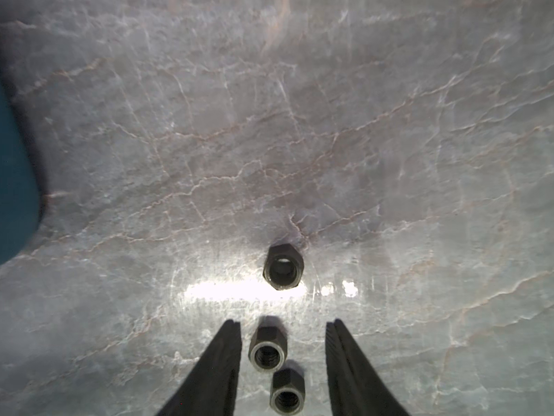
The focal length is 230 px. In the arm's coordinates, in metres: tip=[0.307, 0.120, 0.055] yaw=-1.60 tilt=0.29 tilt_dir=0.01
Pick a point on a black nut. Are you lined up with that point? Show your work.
Black nut: at (268, 347)
Spot straight below the gripper: (281, 290)
Error right in the picture ≈ -0.007 m
Error up in the picture ≈ -0.040 m
Picture right, in the arm's axes = (cos(yaw), sin(yaw)) = (cos(-1.60), sin(-1.60)) = (-0.029, -1.000)
Picture up, in the arm's axes = (-sin(yaw), cos(yaw)) = (1.000, -0.029)
Move = error right · picture right + error up · picture up = -0.007 · (-0.029, -1.000) + (-0.040) · (1.000, -0.029) = (-0.040, 0.008) m
New position = tip + move = (0.307, 0.120) + (-0.040, 0.008) = (0.267, 0.128) m
Distance to move = √((-0.040)² + 0.008²) = 0.041 m
Lined up (within 0.02 m)? 0.041 ≥ 0.02, so no
